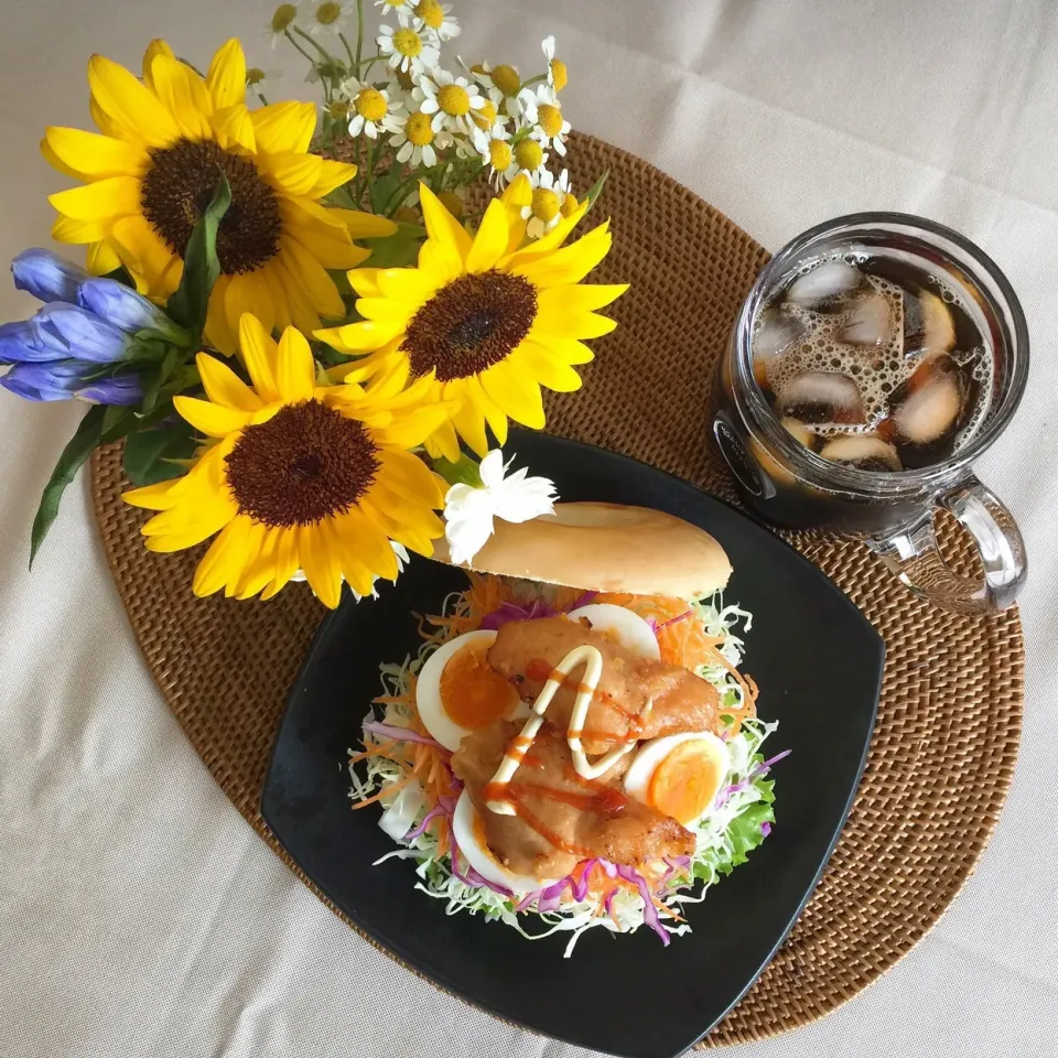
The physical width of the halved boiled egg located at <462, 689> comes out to four centimetres.
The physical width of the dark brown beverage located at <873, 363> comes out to seven centimetres.
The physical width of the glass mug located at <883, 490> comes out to nine centimetres.
